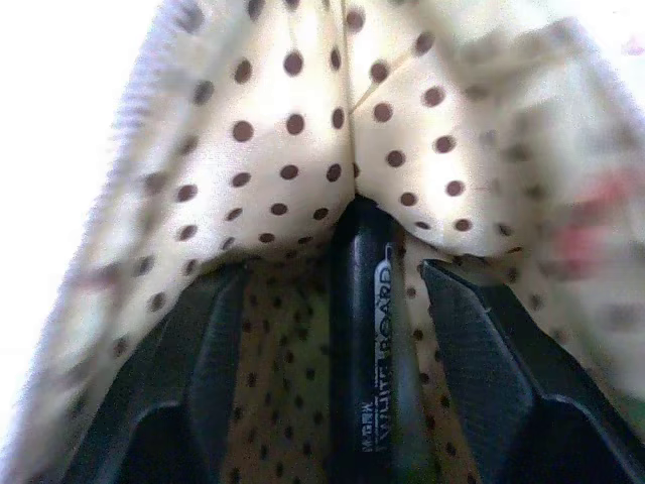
Operator: what's the real distance the point at (613, 393) to the point at (150, 243)
Robot: 3.1 inches
Operator: How far is the dark marker at (367, 342) away from the point at (365, 141)?
Robot: 2.0 inches
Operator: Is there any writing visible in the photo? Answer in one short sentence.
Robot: Yes, there is some writing visible.
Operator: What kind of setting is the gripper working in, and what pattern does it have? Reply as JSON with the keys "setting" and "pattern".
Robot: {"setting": "inside of an open fabric pouch or bag", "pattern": "dark dots on a cream background"}
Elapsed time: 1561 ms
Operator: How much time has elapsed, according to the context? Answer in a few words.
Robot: 1561 ms
Operator: What's the z-distance of the point at (475, 416) from the camera?
Robot: 2.9 inches
Operator: Is the dark marker at (367, 342) nearer to the point the photo was taken from than the point at (173, 343)? True or false?
Robot: False
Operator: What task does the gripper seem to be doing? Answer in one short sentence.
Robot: It seems to be putting a marker into a fabric pouch or taking it out.
